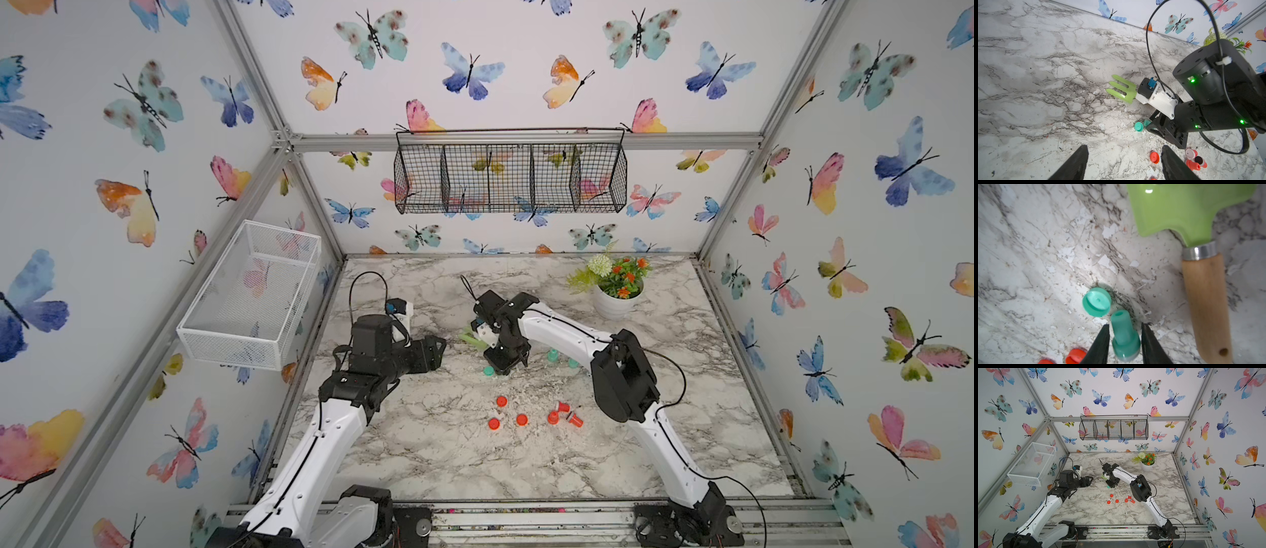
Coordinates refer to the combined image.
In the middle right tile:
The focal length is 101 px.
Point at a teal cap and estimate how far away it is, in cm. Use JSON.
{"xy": [1097, 302], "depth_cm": 9.8}
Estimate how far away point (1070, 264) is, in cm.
9.0
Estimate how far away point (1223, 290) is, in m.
0.063
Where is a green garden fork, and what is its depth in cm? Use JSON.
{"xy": [1188, 207], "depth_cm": 6.3}
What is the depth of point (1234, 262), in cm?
7.7
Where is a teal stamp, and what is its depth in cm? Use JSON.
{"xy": [1123, 333], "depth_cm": 8.5}
